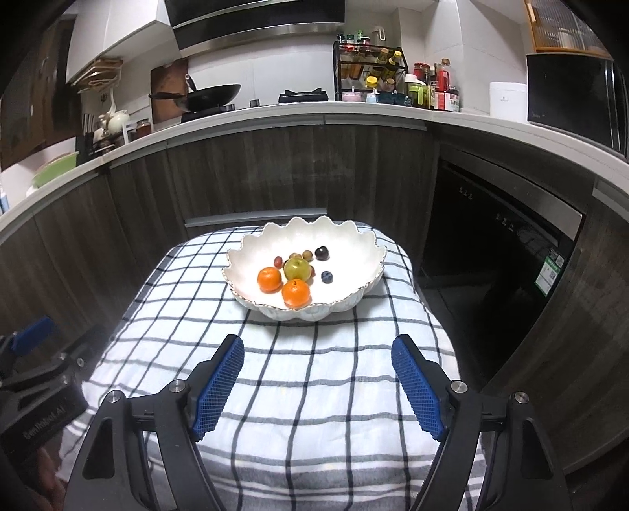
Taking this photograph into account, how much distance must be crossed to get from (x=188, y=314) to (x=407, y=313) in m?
0.376

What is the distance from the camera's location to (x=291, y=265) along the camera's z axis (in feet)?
1.368

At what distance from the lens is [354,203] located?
86.0 centimetres

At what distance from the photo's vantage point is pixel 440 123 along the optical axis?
0.609m

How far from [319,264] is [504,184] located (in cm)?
46.6

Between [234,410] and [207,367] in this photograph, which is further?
[234,410]

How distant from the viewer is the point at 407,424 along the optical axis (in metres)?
0.222

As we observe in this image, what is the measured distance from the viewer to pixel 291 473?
184 mm

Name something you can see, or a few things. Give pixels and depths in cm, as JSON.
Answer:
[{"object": "green apple", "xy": [297, 267], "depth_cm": 41.1}, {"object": "checked cloth", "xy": [315, 374], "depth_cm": 29.5}, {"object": "white scalloped bowl", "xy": [346, 252], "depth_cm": 49.2}, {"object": "dark plum", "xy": [321, 252], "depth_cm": 49.3}, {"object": "blueberry", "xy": [326, 276], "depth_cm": 43.4}]

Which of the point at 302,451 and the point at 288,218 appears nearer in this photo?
the point at 302,451

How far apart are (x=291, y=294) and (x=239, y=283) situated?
10.1cm

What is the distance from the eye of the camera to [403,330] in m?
0.337

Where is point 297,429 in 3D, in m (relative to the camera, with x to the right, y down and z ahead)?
(-0.023, 0.179, 0.231)

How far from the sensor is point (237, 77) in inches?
37.55

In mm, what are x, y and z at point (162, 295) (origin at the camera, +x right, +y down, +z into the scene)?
(-320, 52, 427)

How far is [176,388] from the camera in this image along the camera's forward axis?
69mm

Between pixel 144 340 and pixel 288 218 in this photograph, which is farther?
pixel 288 218

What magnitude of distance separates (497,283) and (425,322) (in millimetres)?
314
